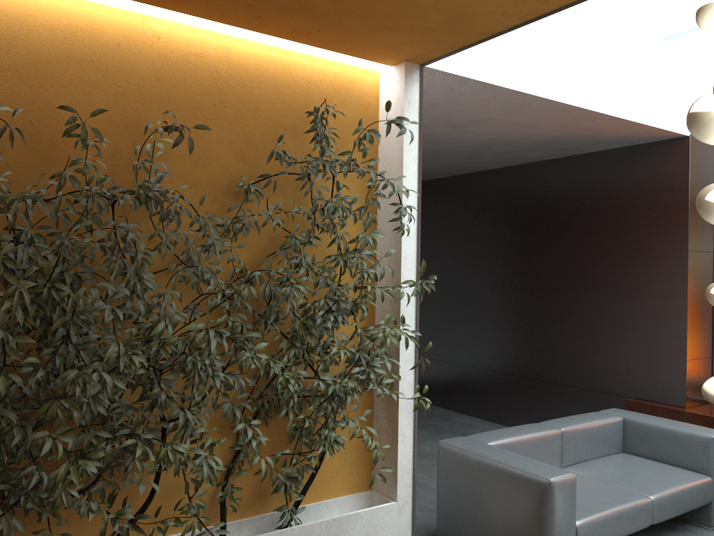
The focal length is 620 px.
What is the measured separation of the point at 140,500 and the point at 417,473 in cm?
291

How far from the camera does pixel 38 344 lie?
2574 mm

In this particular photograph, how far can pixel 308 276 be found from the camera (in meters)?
3.58

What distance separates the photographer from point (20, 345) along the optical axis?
8.26 feet

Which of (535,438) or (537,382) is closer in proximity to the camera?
(535,438)

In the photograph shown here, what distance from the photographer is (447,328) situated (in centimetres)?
795

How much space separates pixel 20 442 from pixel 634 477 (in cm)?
373

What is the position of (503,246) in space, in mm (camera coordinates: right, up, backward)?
(1702, 256, -7203)

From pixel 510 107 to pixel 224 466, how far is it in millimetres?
3207

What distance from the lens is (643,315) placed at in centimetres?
576

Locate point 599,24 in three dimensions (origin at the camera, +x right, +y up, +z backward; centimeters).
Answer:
(185, 186, -471)

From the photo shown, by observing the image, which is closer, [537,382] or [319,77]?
[319,77]

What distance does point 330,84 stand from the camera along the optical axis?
3655 millimetres

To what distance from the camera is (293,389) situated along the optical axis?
3.24 m

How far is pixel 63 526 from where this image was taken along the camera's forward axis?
2.85 meters

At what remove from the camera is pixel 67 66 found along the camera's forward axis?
9.36 feet

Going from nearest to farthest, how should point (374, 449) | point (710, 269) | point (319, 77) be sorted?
point (374, 449) → point (319, 77) → point (710, 269)

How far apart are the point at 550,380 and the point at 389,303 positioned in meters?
3.58

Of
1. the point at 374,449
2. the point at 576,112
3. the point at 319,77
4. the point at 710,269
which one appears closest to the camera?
the point at 374,449

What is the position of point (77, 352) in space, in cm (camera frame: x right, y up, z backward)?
(-116, -35, -256)

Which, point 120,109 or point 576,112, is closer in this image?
point 120,109

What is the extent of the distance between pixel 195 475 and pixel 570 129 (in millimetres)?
4065

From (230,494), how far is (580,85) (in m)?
3.69
